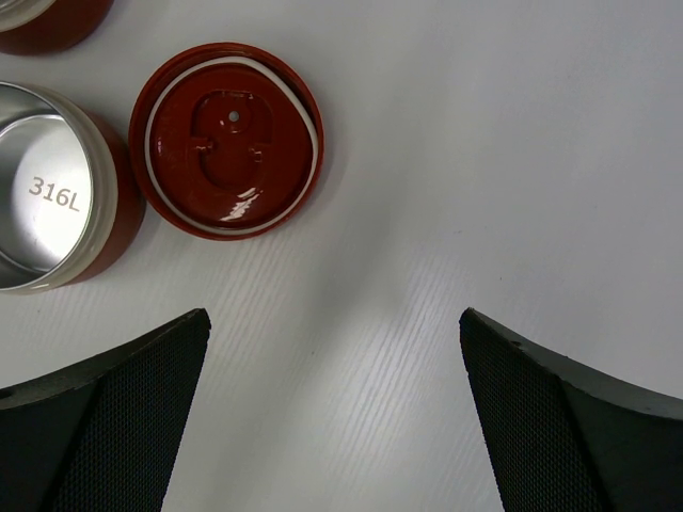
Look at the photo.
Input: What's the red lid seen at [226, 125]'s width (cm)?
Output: Somewhere near 11.6 cm.
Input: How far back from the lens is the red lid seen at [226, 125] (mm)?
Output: It's about 255 mm away.
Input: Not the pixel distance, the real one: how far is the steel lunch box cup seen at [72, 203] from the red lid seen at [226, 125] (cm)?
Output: About 10.9 cm.
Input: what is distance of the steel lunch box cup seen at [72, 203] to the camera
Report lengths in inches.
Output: It's about 10.2 in away.
